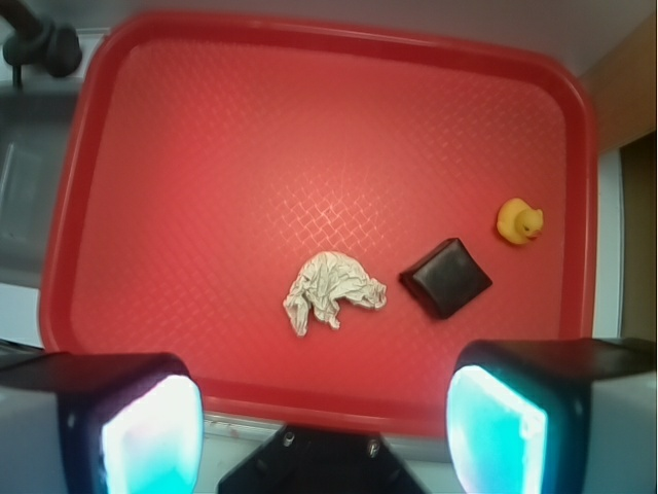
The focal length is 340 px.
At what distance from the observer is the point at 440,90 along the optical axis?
0.307 m

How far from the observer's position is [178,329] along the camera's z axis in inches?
11.15

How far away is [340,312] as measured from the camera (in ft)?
0.932

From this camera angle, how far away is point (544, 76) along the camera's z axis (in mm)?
297

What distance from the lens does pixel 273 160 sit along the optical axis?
30.0 cm

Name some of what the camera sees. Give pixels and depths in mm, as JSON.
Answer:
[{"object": "black block", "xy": [445, 277], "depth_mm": 263}, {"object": "red tray", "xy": [308, 124], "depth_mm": 304}, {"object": "white paper", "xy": [331, 290], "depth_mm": 277}]

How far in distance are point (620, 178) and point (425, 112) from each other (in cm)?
20.9

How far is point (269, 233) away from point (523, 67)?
0.280m

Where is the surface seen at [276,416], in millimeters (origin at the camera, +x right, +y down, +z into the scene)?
(-28, 127, 259)

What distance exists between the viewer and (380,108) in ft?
1.001

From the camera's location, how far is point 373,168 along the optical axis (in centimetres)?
29.9

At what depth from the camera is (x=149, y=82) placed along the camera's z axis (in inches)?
12.14

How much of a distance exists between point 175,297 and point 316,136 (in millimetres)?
187

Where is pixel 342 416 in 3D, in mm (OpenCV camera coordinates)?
(23, 127, 259)

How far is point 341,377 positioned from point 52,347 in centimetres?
24.2
